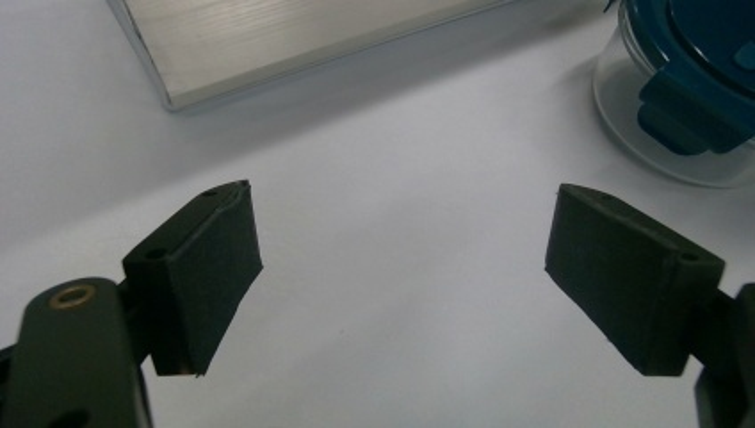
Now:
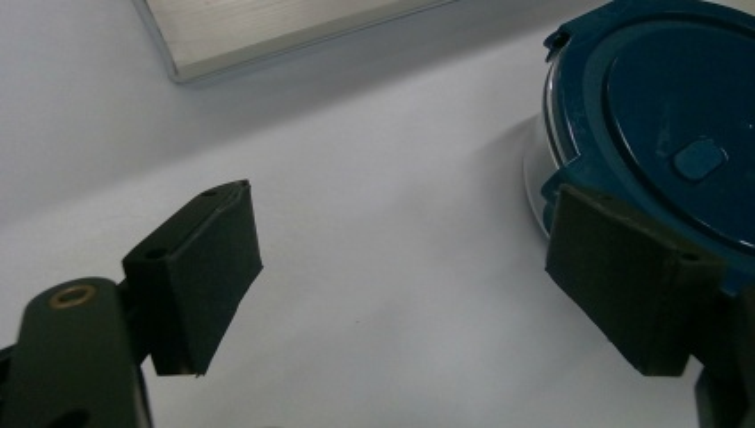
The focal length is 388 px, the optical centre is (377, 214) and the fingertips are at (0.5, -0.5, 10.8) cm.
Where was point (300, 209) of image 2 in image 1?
[298, 219]
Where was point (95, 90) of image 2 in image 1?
[92, 119]
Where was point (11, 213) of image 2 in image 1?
[12, 236]
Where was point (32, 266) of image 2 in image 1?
[33, 286]
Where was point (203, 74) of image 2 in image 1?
[196, 101]
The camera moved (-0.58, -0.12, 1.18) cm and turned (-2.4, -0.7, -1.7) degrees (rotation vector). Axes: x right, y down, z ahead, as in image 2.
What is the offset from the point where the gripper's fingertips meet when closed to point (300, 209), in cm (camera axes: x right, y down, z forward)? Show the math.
In image 1: (298, 219)
Lens distortion: small
With the camera's turn undone = (298, 219) rotated by (2.4, 0.7, 1.7) degrees = (303, 200)
Disparity in y = 200 - 209 = -9 px, too small to triangulate
Depth by eye ≈ 19.1 cm
Right of the camera = (x - centre x) * depth / focal length = (300 - 377) * 19.1 / 388 = -3.8 cm
Down from the camera = (y - centre y) * depth / focal length = (209 - 214) * 19.1 / 388 = -0.2 cm
From the fingertips = (right, down, depth) - fingertips = (-3.8, -0.2, 19.1) - (0.5, -0.5, 10.8) = (-4.3, 0.3, 8.3) cm
Between the fingers? no
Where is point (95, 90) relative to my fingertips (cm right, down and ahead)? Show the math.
In image 1: (92, 119)
Lens distortion: small
With the camera's turn undone = (92, 119) rotated by (2.4, 0.7, 1.7) degrees = (99, 94)
Disparity in x = 99 - 95 = 4 px, too small to triangulate
Depth by eye ≈ 20.7 cm
Right of the camera ≈ -15.3 cm
Down from the camera ≈ -6.7 cm
From the fingertips = (right, down, depth) - fingertips = (-15.3, -6.7, 20.7) - (0.5, -0.5, 10.8) = (-15.8, -6.2, 9.9) cm
Between the fingers? no
